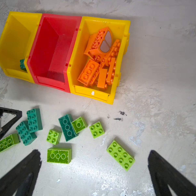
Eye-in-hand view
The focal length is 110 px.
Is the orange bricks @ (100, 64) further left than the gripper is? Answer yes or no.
no
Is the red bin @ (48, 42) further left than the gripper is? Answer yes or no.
yes
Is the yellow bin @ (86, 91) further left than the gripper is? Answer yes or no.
yes
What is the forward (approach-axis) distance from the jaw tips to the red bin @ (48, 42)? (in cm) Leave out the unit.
30.7
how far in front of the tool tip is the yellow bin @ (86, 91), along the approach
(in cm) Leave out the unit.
19.9
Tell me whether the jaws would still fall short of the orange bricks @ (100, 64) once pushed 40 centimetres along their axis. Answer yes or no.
no
